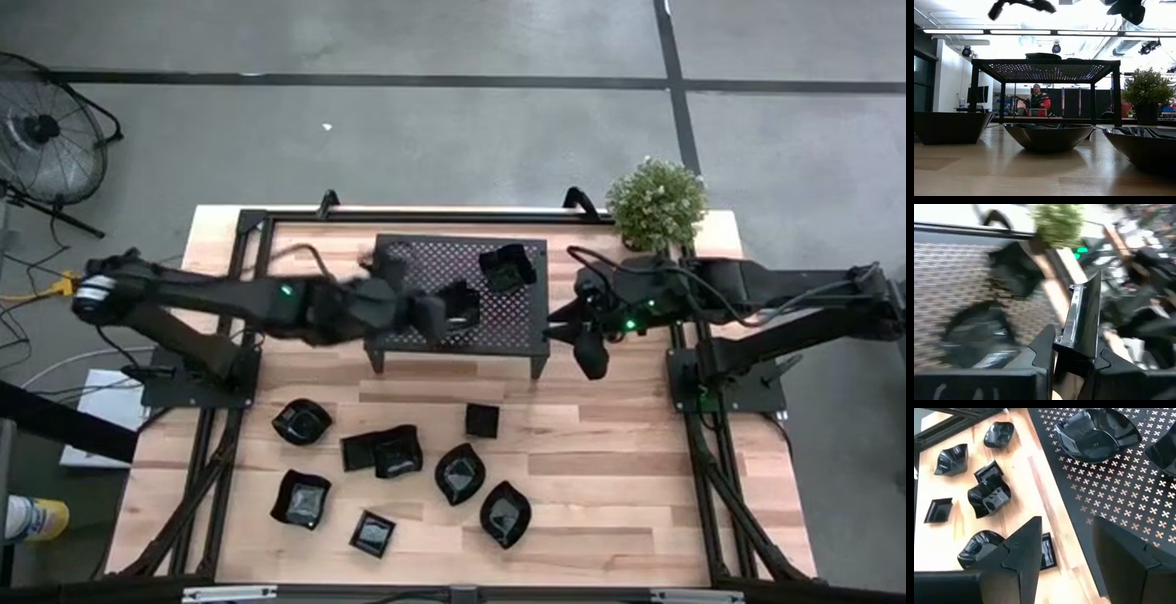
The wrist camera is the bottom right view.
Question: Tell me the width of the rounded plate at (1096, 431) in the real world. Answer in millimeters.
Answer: 84 mm

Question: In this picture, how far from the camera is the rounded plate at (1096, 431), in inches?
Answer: 9.9 in

